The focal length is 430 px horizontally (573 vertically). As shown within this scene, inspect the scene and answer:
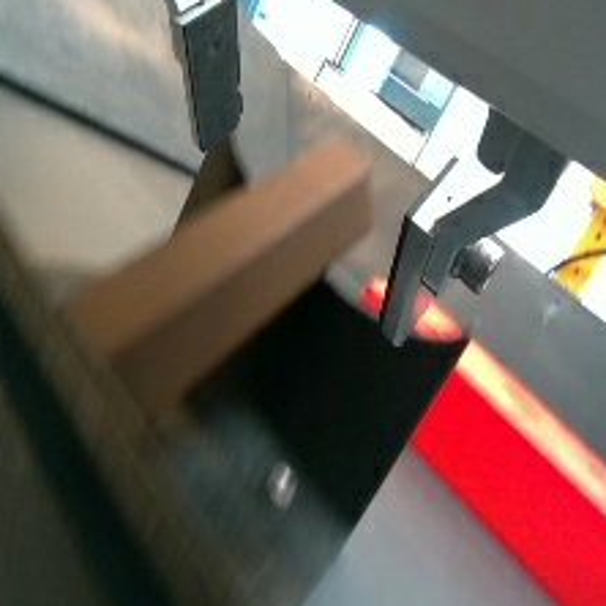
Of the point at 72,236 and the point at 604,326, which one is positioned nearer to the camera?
the point at 72,236

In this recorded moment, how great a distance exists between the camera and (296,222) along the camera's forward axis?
125 mm

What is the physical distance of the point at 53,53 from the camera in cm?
28.6

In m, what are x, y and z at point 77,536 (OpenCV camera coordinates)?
(-0.050, 0.039, 0.092)

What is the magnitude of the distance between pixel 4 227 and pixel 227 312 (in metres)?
0.052

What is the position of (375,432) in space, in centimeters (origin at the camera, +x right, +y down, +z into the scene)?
(2.5, 3.4, 14.9)

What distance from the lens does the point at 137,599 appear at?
0.092 meters

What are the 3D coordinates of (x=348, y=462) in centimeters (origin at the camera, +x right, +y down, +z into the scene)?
(1.6, 4.2, 15.3)

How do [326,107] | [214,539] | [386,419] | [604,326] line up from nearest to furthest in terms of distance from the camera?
1. [214,539]
2. [386,419]
3. [604,326]
4. [326,107]

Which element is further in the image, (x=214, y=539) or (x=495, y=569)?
(x=495, y=569)

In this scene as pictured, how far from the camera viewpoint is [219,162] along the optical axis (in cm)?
17.9

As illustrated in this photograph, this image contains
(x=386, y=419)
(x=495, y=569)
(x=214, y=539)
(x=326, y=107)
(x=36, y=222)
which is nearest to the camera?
(x=214, y=539)

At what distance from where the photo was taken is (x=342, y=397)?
154mm

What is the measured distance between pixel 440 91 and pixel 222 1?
8.577 feet

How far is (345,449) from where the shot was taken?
0.153 m

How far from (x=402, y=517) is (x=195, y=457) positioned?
0.118 metres

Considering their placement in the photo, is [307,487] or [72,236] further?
[72,236]

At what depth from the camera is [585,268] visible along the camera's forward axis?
0.552 m

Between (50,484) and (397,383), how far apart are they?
104 mm

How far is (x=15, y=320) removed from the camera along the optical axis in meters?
0.124

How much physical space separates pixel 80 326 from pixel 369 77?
9.088 ft

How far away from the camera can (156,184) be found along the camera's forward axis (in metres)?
0.325
